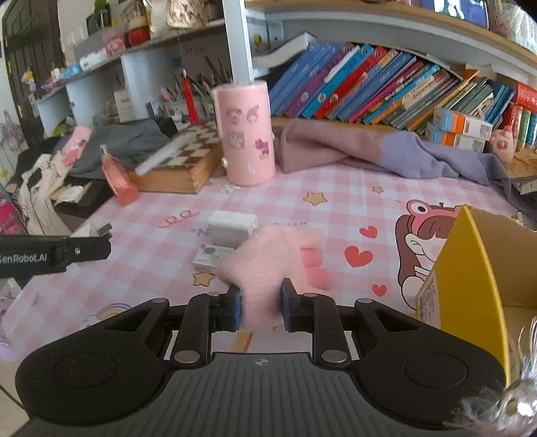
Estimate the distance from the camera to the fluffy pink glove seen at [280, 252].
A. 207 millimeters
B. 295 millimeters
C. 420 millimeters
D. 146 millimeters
D.
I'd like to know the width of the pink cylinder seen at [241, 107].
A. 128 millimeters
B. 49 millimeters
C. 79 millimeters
C.
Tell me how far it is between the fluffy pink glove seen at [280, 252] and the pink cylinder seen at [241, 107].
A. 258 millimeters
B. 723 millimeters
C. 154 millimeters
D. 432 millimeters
A.
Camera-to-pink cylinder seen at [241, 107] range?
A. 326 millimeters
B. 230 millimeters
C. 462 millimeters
A.
